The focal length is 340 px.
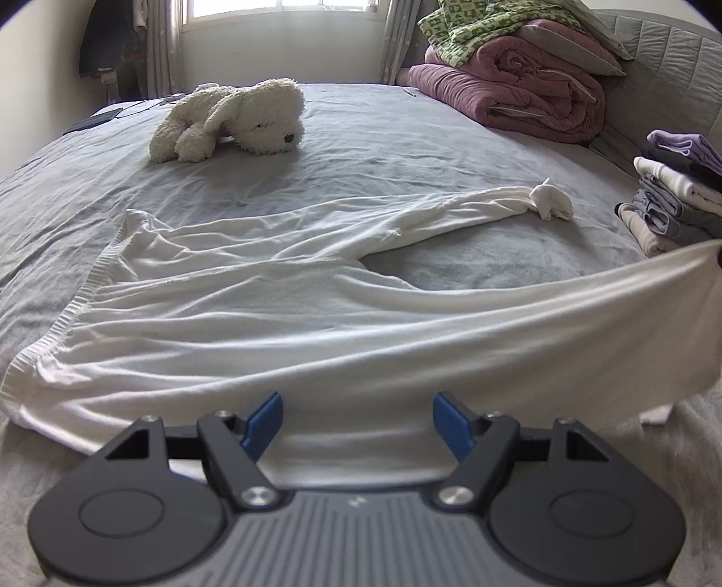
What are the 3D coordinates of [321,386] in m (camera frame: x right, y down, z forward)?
(-0.016, 0.032, 0.157)

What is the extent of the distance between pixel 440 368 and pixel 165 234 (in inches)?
9.74

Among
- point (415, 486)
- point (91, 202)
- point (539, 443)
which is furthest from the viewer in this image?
point (91, 202)

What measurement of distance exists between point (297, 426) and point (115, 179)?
0.491m

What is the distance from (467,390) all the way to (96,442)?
0.205m

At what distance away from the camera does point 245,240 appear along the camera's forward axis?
270mm

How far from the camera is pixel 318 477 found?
13.9cm

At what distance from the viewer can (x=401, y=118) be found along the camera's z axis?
0.700m

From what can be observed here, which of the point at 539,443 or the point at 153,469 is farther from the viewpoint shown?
the point at 539,443

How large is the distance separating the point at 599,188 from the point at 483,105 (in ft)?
1.323

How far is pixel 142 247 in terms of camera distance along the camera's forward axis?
9.44 inches

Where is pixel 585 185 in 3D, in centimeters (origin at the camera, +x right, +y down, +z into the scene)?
(43.8, -25.4, 50.1)

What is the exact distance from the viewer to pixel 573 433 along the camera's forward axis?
0.080m

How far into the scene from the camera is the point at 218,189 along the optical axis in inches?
13.83

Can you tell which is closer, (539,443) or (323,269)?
(539,443)

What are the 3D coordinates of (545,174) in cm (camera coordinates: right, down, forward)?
(34.1, -25.8, 50.0)

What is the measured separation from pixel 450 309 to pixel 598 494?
16.8 cm

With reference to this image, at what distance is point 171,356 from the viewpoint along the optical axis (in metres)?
0.180

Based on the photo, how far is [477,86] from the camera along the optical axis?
0.742 metres

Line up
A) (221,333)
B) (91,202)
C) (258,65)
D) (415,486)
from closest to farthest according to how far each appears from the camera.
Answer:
(415,486) < (221,333) < (91,202) < (258,65)

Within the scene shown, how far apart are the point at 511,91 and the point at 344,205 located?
0.775 meters

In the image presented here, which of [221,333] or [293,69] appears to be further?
[293,69]

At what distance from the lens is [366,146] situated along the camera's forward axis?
0.490 metres
